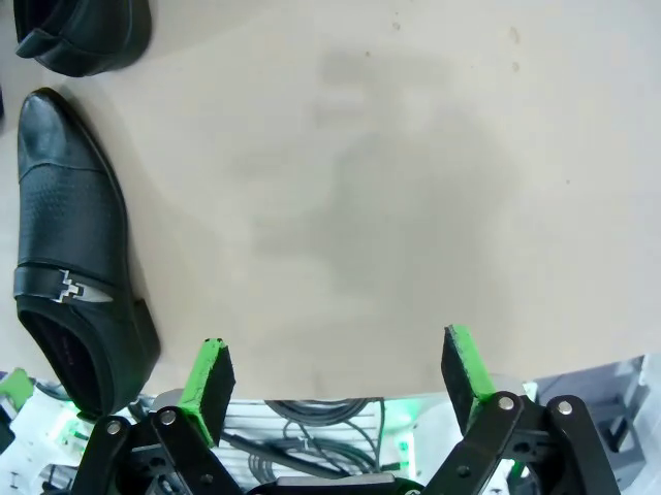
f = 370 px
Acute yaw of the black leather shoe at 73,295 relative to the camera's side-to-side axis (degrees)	79
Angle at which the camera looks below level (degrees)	67
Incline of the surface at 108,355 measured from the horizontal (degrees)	78
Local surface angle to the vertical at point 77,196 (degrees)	43
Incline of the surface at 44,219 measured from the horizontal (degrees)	34
